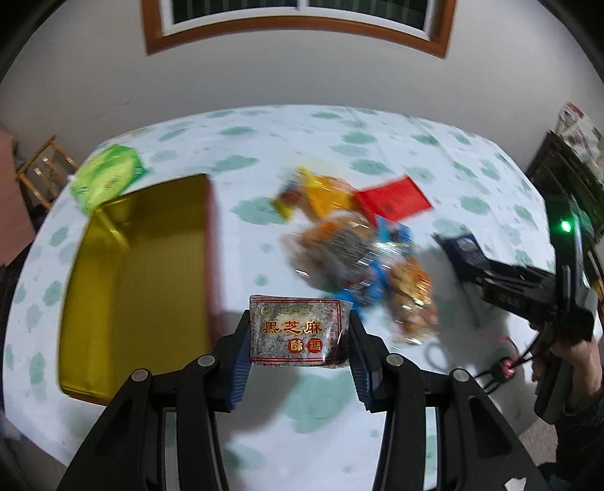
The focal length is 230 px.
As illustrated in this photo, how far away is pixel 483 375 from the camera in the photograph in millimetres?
164

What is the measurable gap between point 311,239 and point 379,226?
2.91 inches

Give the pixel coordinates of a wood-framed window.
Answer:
(298, 27)

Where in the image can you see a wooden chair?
(39, 170)

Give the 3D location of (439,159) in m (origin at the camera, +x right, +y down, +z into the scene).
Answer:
(0.277, -0.194, 0.378)

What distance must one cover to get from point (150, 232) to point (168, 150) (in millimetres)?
217

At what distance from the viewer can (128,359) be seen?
0.167 m

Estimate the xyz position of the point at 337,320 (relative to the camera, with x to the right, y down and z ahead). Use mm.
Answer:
(17, 30, 107)

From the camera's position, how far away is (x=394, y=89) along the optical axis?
0.594 meters

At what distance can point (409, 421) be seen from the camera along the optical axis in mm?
47

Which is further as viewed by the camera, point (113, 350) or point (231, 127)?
point (231, 127)

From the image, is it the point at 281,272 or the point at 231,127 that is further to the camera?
the point at 231,127

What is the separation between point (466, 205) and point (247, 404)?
402 millimetres

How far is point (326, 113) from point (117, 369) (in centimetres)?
58.3

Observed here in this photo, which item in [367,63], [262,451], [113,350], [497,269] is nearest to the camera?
[262,451]

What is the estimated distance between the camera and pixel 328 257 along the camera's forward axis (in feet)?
0.622

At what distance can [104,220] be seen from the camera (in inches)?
8.88

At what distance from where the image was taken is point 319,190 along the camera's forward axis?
0.863 ft

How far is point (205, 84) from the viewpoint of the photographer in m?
0.552
